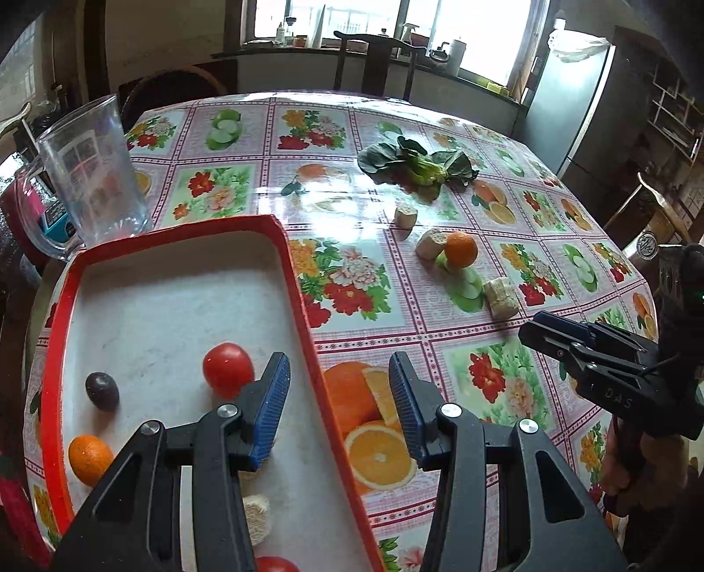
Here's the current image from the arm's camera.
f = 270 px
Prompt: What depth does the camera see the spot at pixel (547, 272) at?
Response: 10.8 inches

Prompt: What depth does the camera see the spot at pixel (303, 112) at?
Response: 13.4 inches

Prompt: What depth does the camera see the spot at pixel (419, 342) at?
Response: 7.7 inches

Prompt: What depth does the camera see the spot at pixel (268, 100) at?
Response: 13.2 inches

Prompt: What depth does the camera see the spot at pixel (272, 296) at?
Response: 7.9 inches

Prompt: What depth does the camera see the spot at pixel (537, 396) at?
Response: 6.9 inches

